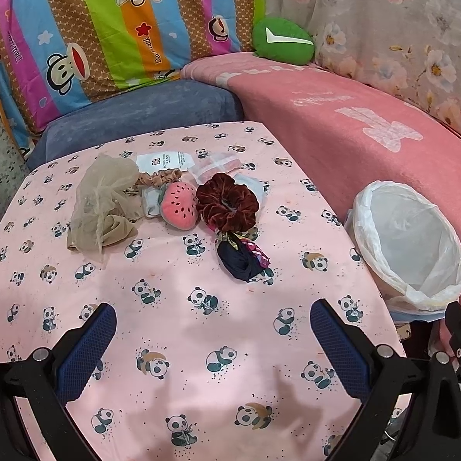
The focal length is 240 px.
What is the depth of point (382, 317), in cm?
22.4
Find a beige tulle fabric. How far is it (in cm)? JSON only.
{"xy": [104, 212], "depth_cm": 28.7}
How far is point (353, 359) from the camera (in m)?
0.068
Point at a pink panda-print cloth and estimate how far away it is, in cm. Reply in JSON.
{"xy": [214, 378], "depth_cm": 20.7}
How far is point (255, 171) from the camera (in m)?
0.421
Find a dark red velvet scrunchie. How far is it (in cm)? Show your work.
Pixel: (226, 205)
Edge pixels: (198, 187), (254, 222)
Size in pixels = √((254 - 198)² + (222 - 187)²) = 66 px
Actual size ≈ 8.9 cm
Depth = focal length × actual size / size in pixels = 240 × 8.9 / 66 = 32.4 cm
